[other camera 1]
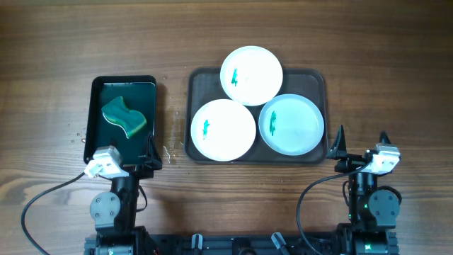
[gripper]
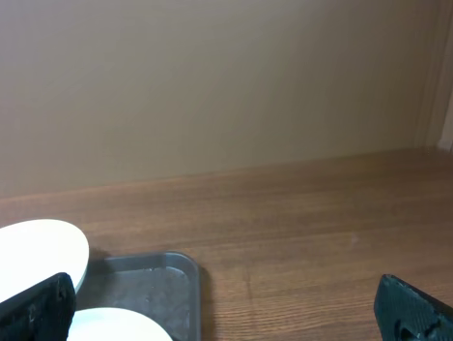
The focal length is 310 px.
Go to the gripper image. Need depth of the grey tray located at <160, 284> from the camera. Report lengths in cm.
35.9
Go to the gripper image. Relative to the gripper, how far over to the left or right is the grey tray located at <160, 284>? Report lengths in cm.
7.5 to the left
